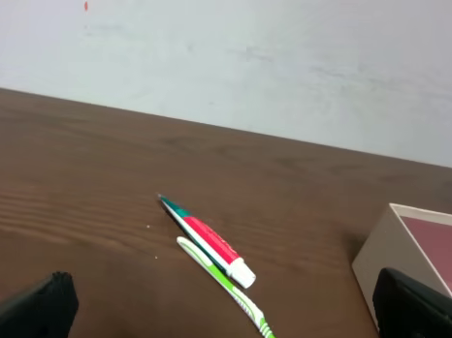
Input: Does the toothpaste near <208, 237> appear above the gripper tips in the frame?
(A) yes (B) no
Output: (A) yes
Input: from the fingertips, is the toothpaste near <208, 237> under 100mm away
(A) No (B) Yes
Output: (A) No
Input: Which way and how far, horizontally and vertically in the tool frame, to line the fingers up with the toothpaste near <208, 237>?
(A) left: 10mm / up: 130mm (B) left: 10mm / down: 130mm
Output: (B) left: 10mm / down: 130mm
